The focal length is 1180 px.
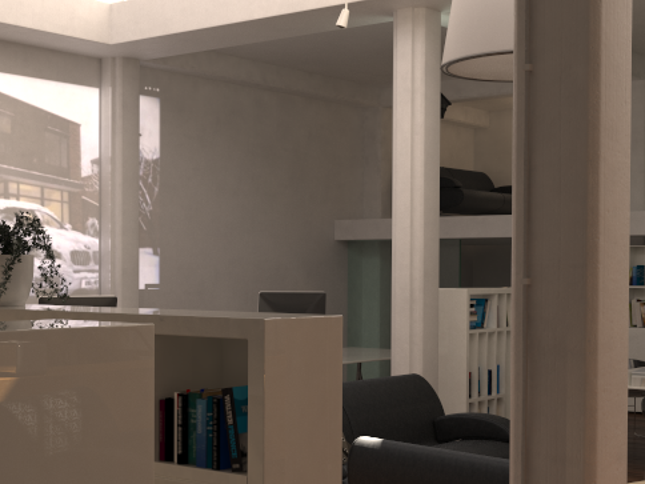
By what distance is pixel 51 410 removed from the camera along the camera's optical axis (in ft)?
12.5

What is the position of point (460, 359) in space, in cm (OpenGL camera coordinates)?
(158, -136, -1375)

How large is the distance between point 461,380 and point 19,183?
20.1 ft

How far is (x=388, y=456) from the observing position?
6666 mm

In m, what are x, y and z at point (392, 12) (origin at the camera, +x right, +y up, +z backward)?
(0.77, 2.56, -13.46)

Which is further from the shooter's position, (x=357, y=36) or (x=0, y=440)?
(x=357, y=36)

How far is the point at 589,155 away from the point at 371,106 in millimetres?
15920

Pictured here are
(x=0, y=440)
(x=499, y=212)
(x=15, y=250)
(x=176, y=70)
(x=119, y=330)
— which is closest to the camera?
(x=0, y=440)

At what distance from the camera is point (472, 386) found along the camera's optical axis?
13.9 metres

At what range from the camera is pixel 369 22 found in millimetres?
13946

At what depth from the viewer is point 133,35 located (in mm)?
14809

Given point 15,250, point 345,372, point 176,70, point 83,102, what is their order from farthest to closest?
point 345,372
point 176,70
point 83,102
point 15,250

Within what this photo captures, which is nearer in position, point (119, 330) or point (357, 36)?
point (119, 330)

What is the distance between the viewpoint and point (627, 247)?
545cm

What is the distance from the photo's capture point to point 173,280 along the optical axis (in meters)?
17.3

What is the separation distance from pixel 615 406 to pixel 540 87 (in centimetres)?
145

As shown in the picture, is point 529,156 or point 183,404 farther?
point 529,156

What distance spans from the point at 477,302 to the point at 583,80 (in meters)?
9.18

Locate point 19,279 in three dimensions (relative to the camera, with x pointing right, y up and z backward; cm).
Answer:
(-157, -19, -604)

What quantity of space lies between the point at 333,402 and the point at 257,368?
1.67ft

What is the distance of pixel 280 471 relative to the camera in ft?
15.7

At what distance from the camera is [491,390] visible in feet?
46.9

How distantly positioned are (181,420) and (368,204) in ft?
53.7
